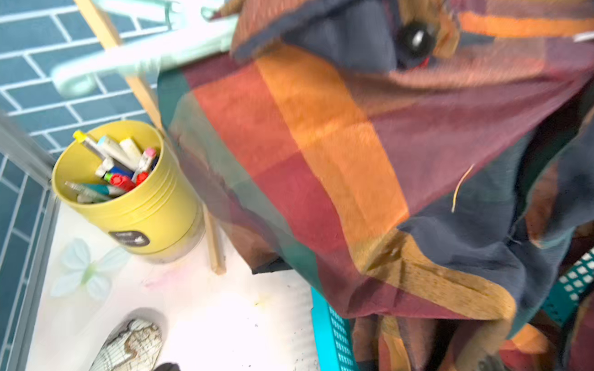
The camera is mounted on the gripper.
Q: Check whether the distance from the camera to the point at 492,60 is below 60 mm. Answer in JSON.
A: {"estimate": false}
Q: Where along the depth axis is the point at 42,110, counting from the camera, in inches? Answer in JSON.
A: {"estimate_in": 19.9}
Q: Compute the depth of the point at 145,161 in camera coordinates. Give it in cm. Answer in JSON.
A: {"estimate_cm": 40.6}
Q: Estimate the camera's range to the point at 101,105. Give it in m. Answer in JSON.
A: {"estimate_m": 0.520}
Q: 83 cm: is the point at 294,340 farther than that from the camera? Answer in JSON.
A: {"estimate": false}
